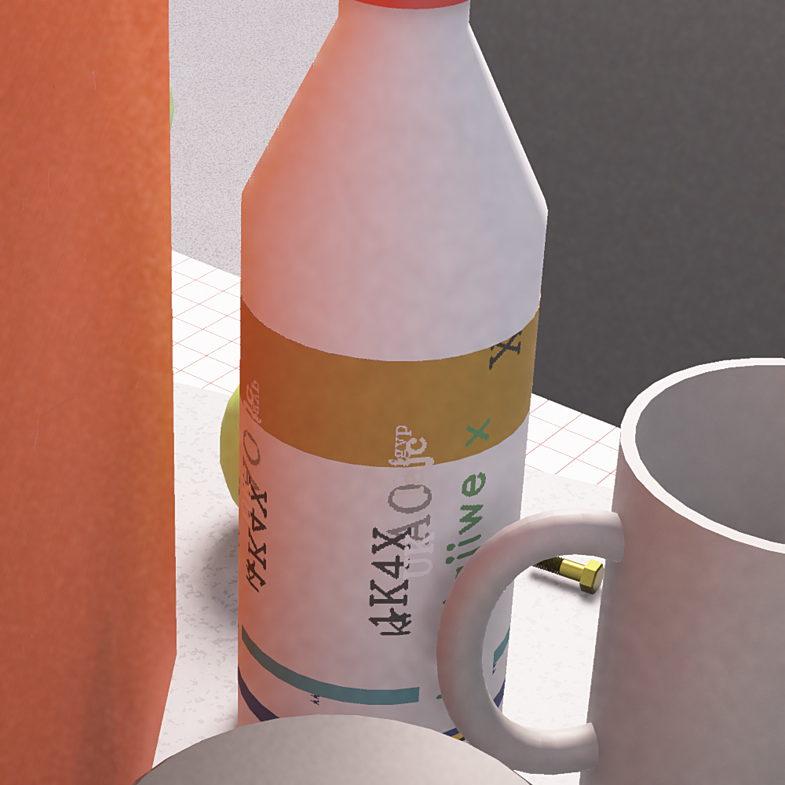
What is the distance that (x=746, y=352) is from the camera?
3.025 ft

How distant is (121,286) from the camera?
38.6 centimetres

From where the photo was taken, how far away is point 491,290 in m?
0.408

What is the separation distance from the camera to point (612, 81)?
35.76 inches

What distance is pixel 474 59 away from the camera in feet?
1.325

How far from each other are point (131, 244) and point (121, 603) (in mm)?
73

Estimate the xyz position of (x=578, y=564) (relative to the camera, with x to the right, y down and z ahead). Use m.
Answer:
(0.050, 0.046, 0.546)

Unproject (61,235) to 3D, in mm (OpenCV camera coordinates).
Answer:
(-52, -25, 321)

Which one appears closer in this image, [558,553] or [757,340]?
[558,553]

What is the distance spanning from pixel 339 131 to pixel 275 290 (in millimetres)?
36

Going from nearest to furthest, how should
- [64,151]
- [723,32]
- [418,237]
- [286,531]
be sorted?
[64,151] → [418,237] → [286,531] → [723,32]

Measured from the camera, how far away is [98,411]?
0.368 m

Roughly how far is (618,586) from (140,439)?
10.5 centimetres

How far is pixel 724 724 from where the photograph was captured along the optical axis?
414 mm

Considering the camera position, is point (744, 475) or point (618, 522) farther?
point (744, 475)

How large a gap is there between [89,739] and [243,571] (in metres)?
0.088

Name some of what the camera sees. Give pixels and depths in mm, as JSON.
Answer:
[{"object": "mug", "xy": [659, 597], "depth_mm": 413}]

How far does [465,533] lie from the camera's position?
43.6 cm
